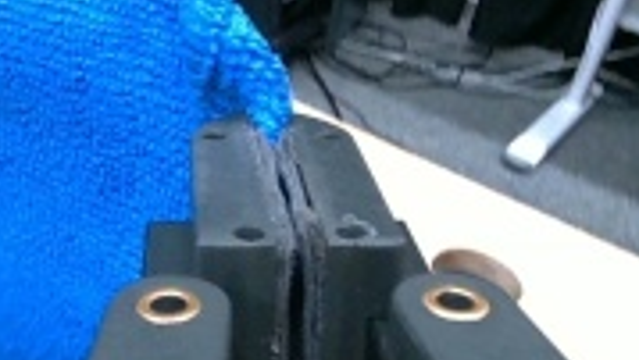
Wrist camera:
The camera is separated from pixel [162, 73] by 12 cm.
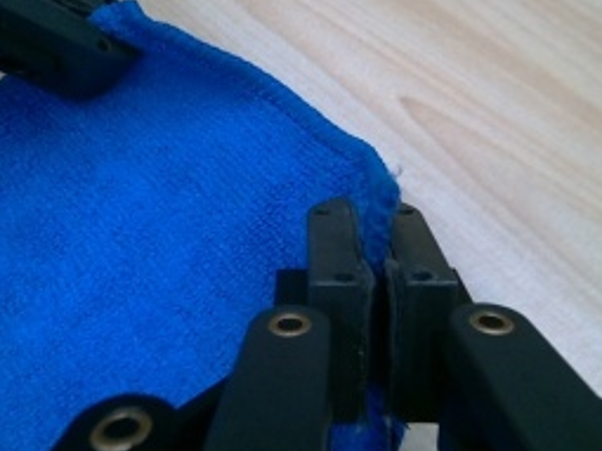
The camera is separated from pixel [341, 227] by 9 cm.
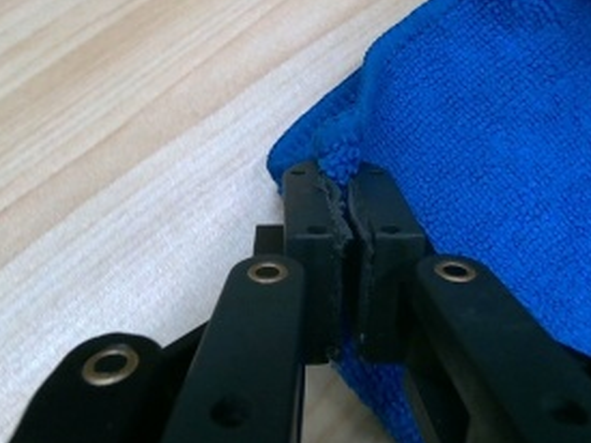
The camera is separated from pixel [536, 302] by 10 cm.
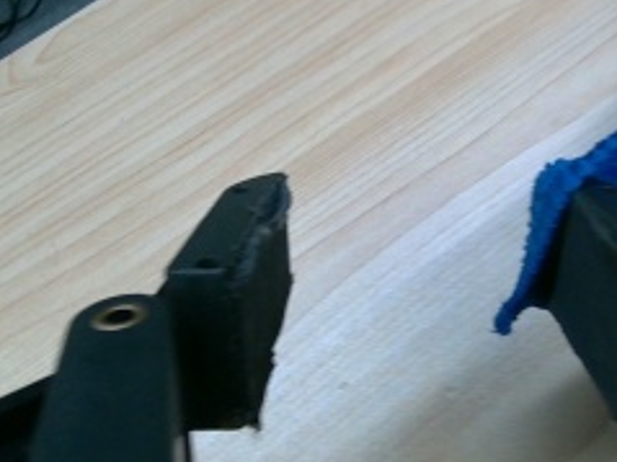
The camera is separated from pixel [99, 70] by 25 cm.
